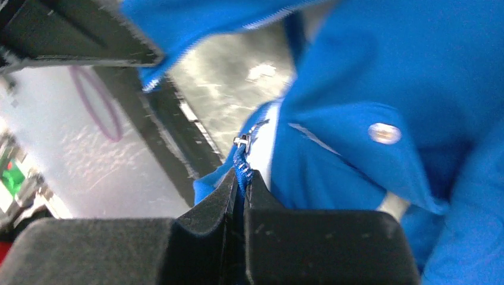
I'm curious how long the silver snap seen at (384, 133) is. around 2.4 centimetres
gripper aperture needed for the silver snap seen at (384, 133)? That'd be about 1.5 centimetres.
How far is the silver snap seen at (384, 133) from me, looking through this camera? It's 19.3 centimetres away.
